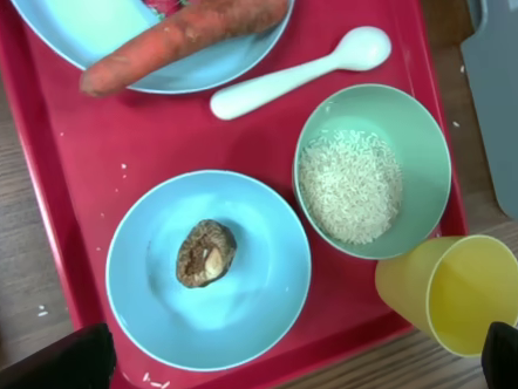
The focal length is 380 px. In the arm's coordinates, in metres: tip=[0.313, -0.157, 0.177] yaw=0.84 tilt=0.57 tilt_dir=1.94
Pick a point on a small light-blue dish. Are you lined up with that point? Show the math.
Small light-blue dish: pixel (260, 282)
Spot straight below the gripper: (231, 268)
Gap right in the picture ≈ 0.023 m
Gap up in the picture ≈ -0.013 m
Picture right, in the arm's axes = (cos(yaw), sin(yaw)) = (cos(0.84), sin(0.84)) = (0.667, 0.745)
Picture up, in the arm's axes = (-sin(yaw), cos(yaw)) = (-0.745, 0.667)
Move = gap right * picture right + gap up * picture up = 0.023 * (0.667, 0.745) + (-0.013) * (-0.745, 0.667) = (0.025, 0.008) m
Goal = tip + move = (0.313, -0.157) + (0.025, 0.008) = (0.338, -0.149) m
Length of the move = sqrt(0.025^2 + 0.008^2) = 0.026 m
Lined up (within 0.02 m)? 0.026 >= 0.02, so no
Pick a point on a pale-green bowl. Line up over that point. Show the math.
Pale-green bowl: pixel (372, 171)
Spot straight below the gripper: (231, 268)
Gap right in the picture ≈ 0.108 m
Gap up in the picture ≈ 0.071 m
Picture right, in the arm's axes = (cos(yaw), sin(yaw)) = (cos(0.84), sin(0.84)) = (0.667, 0.745)
Picture up, in the arm's axes = (-sin(yaw), cos(yaw)) = (-0.745, 0.667)
Move = gap right * picture right + gap up * picture up = 0.108 * (0.667, 0.745) + 0.071 * (-0.745, 0.667) = (0.019, 0.128) m
Goal = tip + move = (0.313, -0.157) + (0.019, 0.128) = (0.332, -0.029) m
Length of the move = sqrt(0.019^2 + 0.128^2) = 0.129 m
Lined up already (within 0.02 m)? 0.129 >= 0.02, so no
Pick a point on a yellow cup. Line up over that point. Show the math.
Yellow cup: pixel (450, 293)
Spot straight below the gripper: (231, 268)
Gap right in the picture ≈ 0.165 m
Gap up in the picture ≈ -0.022 m
Picture right, in the arm's axes = (cos(yaw), sin(yaw)) = (cos(0.84), sin(0.84)) = (0.667, 0.745)
Picture up, in the arm's axes = (-sin(yaw), cos(yaw)) = (-0.745, 0.667)
Move = gap right * picture right + gap up * picture up = 0.165 * (0.667, 0.745) + (-0.022) * (-0.745, 0.667) = (0.126, 0.108) m
Goal = tip + move = (0.313, -0.157) + (0.126, 0.108) = (0.439, -0.049) m
Length of the move = sqrt(0.126^2 + 0.108^2) = 0.166 m
Lined up already (within 0.02 m)? 0.166 >= 0.02, so no
